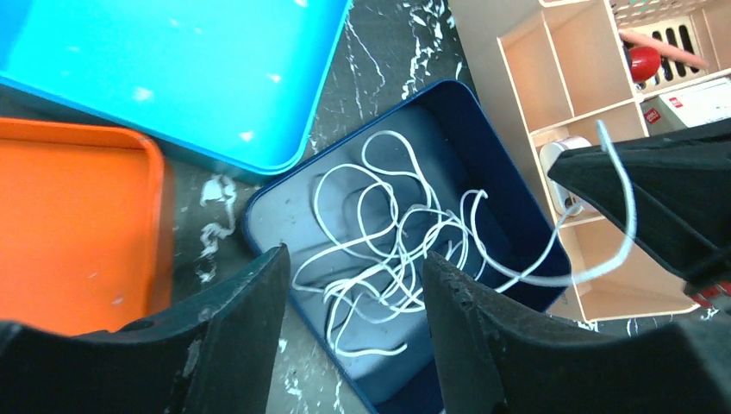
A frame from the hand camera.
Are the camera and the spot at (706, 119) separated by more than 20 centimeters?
Yep.
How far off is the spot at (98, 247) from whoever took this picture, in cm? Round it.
Roughly 23 centimeters.
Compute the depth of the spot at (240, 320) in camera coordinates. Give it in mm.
Roughly 92 millimeters.
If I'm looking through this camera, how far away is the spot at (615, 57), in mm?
Roughly 276 millimeters.
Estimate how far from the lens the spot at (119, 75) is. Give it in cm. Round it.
Roughly 25 centimeters.
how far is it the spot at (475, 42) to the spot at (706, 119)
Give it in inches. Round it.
Roughly 10 inches.
